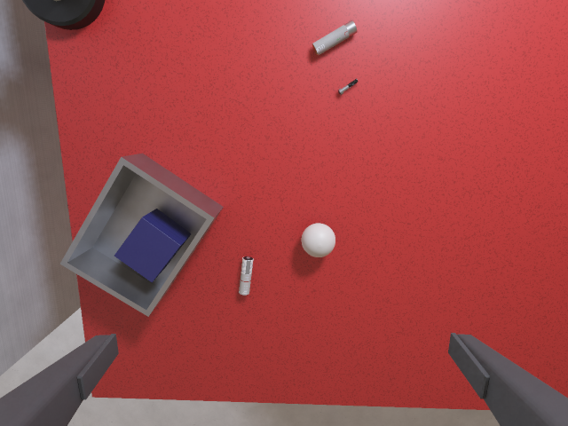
Relative to the camera, the ball seen at (318, 240) sits at a depth of 41.2 centimeters.
Measured from the camera, the spot at (481, 182) is 43.4 centimeters away.
The camera is separated from the battery seen at (246, 275) by 45.3 centimeters.
